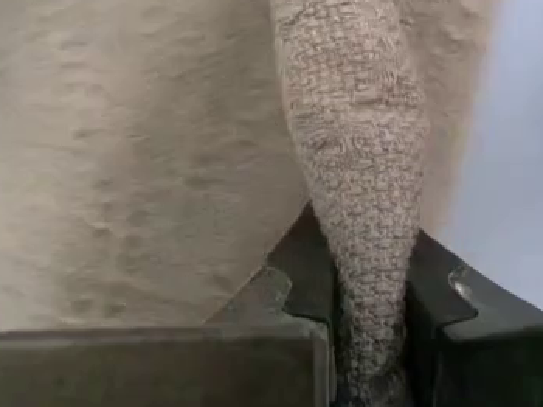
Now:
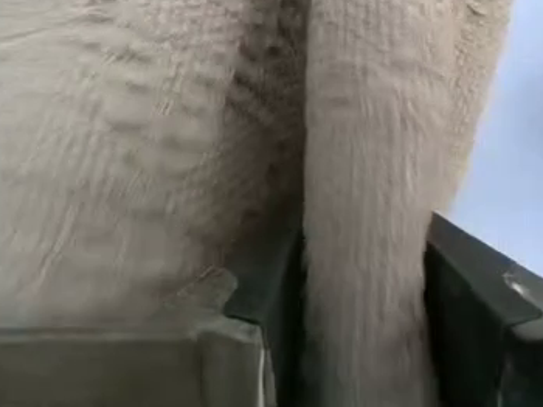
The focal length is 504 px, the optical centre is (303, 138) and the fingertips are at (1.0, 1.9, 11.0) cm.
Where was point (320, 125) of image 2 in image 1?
[308, 165]
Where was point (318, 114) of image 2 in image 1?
[303, 155]
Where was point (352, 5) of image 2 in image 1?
[310, 46]
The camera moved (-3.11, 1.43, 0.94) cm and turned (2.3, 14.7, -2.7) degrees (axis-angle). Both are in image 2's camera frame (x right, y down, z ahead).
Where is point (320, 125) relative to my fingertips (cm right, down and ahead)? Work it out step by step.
Match in image 1: (308, 165)
Lens distortion: small
Without the rotation = (308, 165) rotated by (-2.3, -14.7, 2.7) degrees = (174, 184)
Shift in x = 174 − 320 = -146 px
Pixels from centre = 174 − 303 = -129 px
Depth = (focal length × move right − pixels from centre × move ahead) ÷ shift = (504 × (-3.11) − (-129) × 0.94) ÷ (-146) = (-1567.44 − (-121.26)) ÷ (-146) = -1446.18 ÷ (-146) = 9.9 cm
Right of the camera = (x − centre x) × depth ÷ focal length = (320 − 303) × 9.9 ÷ 504 = 0.3 cm
Down from the camera = (y − centre y) × depth ÷ focal length = (125 − 138) × 9.9 ÷ 504 = -0.3 cm
From the fingertips = (right, down, depth) − fingertips = (0.3, -0.3, 9.9) − (1.0, 1.9, 11.0) = (-0.7, -2.2, -1.1) cm
Would closing now pinch that exact spot? no
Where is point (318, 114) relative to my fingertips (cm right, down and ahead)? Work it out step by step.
Match in image 1: (303, 155)
Lens distortion: small
Without the rotation = (303, 155) rotated by (-2.3, -14.7, 2.7) degrees = (169, 173)
Shift in x = 169 − 318 = -149 px
Pixels from centre = 169 − 303 = -134 px
Depth = (focal length × move right − pixels from centre × move ahead) ÷ shift = (504 × (-3.11) − (-134) × 0.94) ÷ (-149) = (-1567.44 − (-125.96)) ÷ (-149) = -1441.48 ÷ (-149) = 9.7 cm
Right of the camera = (x − centre x) × depth ÷ focal length = (318 − 303) × 9.7 ÷ 504 = 0.3 cm
Down from the camera = (y − centre y) × depth ÷ focal length = (114 − 138) × 9.7 ÷ 504 = -0.5 cm
From the fingertips = (right, down, depth) − fingertips = (0.3, -0.5, 9.7) − (1.0, 1.9, 11.0) = (-0.7, -2.4, -1.3) cm
Would closing now pinch that exact spot? no
